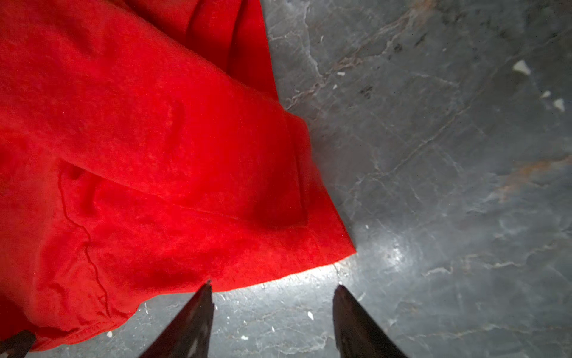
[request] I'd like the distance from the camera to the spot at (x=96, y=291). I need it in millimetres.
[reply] 178
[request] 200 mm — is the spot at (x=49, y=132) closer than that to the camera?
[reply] Yes
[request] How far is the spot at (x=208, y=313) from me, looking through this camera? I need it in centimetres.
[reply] 8.7
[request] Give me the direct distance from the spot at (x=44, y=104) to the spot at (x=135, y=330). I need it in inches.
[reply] 7.4
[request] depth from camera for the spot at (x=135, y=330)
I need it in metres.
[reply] 0.187
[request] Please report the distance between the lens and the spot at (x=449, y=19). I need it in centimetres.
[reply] 10.3
